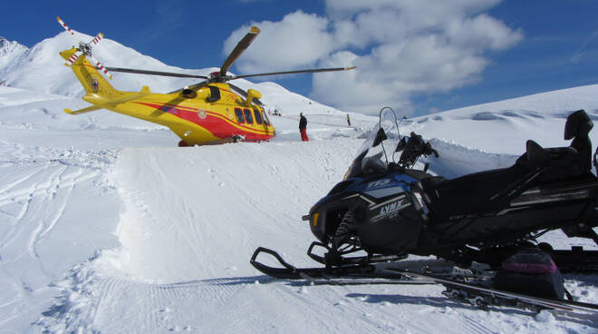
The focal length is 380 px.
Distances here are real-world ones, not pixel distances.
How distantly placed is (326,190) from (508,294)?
22.0 feet

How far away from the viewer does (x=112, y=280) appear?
11.4 feet

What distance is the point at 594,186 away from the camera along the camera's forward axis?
2.85 m

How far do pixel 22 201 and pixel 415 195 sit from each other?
6.26 m

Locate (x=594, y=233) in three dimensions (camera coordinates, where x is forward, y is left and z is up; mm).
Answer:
(2979, -2306, -519)

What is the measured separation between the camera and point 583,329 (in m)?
2.26

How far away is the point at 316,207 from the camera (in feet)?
11.0

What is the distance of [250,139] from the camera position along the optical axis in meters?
13.7

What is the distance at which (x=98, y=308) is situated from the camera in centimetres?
286

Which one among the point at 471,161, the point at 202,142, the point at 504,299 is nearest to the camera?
the point at 504,299

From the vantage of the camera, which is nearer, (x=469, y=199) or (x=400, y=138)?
(x=469, y=199)

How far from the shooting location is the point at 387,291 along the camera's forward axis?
3086 mm

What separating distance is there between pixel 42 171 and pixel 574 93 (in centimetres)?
2477

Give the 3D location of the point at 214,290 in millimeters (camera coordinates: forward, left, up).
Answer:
(3373, 748, -1092)

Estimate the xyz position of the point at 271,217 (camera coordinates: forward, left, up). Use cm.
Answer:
(707, 51, -93)

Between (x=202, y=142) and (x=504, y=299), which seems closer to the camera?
(x=504, y=299)

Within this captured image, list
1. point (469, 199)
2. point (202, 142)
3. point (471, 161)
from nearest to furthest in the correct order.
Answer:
point (469, 199)
point (471, 161)
point (202, 142)

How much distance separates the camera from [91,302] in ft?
9.68

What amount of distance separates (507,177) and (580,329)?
1153 millimetres

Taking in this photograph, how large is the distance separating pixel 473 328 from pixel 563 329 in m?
0.49

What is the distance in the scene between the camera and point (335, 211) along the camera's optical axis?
10.8 ft

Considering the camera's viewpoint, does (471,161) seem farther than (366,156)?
Yes

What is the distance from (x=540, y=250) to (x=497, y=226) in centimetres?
34
